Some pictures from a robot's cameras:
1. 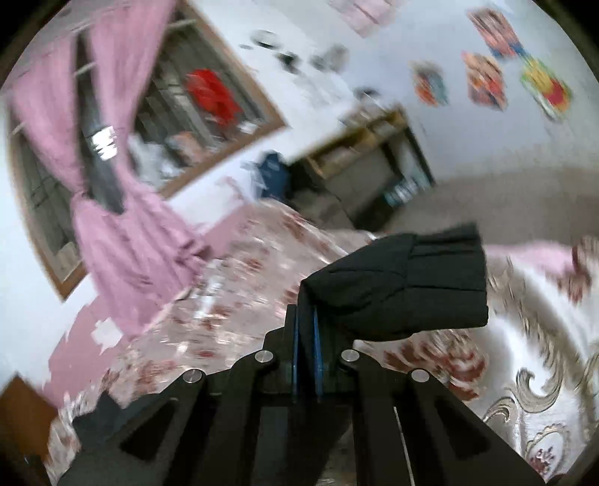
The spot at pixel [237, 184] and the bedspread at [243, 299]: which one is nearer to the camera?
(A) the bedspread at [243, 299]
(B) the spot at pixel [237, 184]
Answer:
A
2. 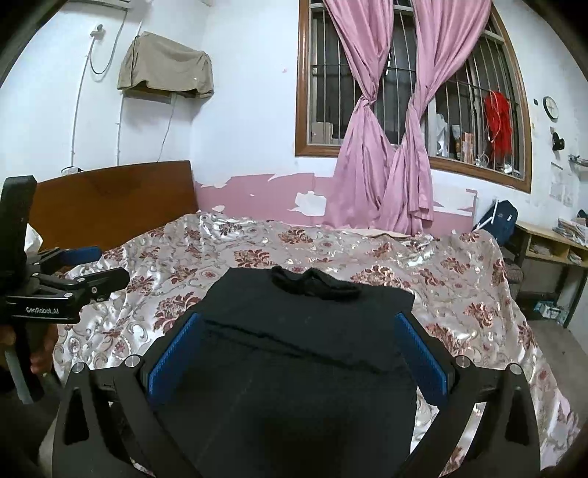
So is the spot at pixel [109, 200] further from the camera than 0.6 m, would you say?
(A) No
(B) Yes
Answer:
B
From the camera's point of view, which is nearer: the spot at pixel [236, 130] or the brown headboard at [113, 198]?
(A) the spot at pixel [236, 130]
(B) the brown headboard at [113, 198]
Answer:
B
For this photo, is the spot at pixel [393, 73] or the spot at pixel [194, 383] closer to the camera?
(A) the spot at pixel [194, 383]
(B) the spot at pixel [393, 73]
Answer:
A
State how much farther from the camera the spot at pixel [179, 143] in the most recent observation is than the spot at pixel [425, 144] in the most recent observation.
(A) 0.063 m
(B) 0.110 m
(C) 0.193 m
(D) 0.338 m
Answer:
D
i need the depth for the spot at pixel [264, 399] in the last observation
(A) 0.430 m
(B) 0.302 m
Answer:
B
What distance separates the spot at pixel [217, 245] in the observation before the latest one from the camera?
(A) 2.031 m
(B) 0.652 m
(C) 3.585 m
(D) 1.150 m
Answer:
D
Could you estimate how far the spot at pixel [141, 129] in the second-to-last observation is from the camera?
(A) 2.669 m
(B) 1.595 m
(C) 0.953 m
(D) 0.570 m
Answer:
C
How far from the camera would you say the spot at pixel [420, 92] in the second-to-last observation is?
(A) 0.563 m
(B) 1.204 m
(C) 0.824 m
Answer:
B
